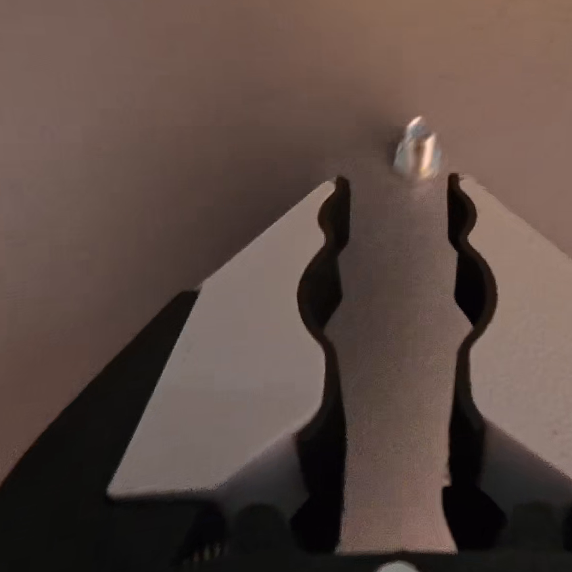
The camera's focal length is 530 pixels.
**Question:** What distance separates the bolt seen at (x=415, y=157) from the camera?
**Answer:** About 0.177 meters.

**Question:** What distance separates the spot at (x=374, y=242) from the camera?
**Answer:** About 0.195 meters.

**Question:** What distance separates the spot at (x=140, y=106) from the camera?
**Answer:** About 0.216 meters.

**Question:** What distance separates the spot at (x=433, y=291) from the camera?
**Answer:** About 0.190 meters.

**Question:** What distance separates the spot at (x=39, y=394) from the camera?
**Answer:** About 0.221 meters.

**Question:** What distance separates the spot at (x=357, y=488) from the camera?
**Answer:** About 0.195 meters.

